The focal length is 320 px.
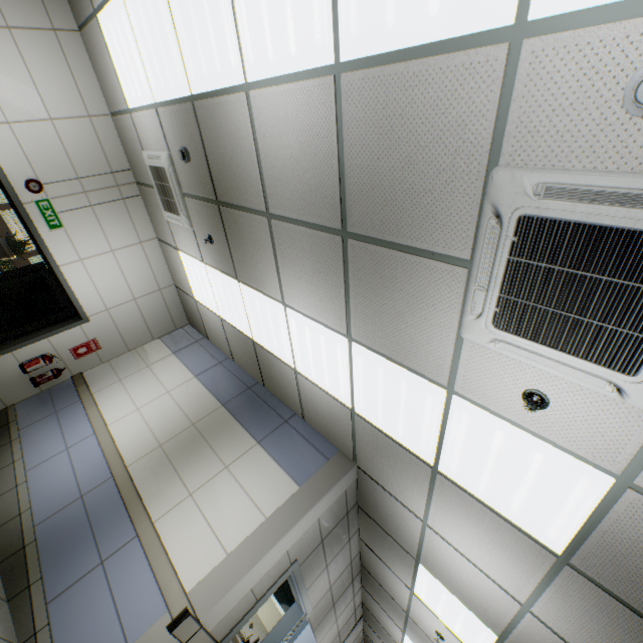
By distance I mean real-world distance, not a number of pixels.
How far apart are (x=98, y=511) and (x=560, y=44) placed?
5576mm

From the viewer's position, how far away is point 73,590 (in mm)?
3236

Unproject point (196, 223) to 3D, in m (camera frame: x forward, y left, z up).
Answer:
(4.46, 1.74, 1.36)

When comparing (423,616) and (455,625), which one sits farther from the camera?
(423,616)

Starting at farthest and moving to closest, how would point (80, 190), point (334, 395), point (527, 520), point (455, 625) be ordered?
1. point (80, 190)
2. point (455, 625)
3. point (334, 395)
4. point (527, 520)

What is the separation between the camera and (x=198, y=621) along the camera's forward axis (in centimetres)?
285

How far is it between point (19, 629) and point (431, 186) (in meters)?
5.14

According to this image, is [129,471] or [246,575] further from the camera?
[129,471]

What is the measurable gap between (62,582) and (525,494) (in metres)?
4.47

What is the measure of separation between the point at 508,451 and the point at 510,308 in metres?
1.12

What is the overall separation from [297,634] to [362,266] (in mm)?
5411

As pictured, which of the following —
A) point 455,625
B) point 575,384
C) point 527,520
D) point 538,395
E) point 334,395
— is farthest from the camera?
point 455,625

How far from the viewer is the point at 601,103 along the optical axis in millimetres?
1197

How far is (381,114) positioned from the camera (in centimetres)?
183

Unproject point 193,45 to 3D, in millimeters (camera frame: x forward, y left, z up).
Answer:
(2805, 1117, 2406)

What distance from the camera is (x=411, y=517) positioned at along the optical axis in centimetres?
365

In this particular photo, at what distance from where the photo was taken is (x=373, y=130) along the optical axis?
1.91m

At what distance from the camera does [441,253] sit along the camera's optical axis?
1955 millimetres

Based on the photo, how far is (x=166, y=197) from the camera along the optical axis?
471 cm

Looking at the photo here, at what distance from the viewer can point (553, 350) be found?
1.66 metres

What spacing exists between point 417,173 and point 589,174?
80 cm

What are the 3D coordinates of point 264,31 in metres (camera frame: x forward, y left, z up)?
(2.18, 0.38, 1.96)

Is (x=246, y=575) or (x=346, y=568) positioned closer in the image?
(x=246, y=575)
